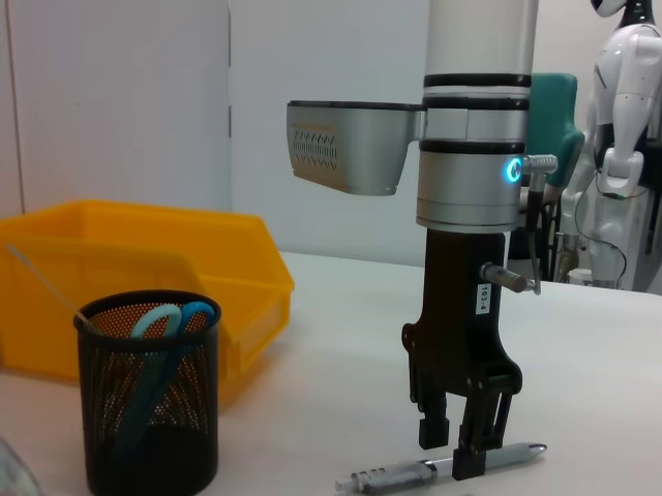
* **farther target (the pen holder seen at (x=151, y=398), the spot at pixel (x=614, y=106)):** spot at pixel (x=614, y=106)
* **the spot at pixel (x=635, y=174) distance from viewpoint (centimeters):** 170.8
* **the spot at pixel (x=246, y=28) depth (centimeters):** 85.2
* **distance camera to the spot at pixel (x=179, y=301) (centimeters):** 40.7
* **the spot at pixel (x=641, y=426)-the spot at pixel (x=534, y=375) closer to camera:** spot at pixel (x=641, y=426)
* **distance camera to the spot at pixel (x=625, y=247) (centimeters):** 179.2
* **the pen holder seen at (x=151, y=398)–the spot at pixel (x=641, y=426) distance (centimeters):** 35.6
